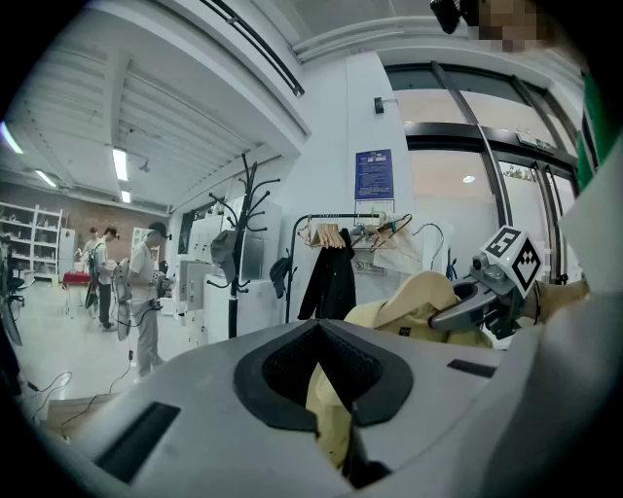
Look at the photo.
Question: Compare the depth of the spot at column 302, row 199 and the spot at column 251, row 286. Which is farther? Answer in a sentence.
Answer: The spot at column 302, row 199 lies farther out.

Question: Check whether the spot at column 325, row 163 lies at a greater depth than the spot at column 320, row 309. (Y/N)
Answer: Y.

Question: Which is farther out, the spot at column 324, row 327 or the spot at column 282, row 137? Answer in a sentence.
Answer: The spot at column 282, row 137 is more distant.

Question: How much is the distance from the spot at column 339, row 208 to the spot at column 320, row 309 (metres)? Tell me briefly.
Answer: roughly 0.795 m

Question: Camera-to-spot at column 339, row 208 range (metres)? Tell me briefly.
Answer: Roughly 1.170 m from the viewpoint.

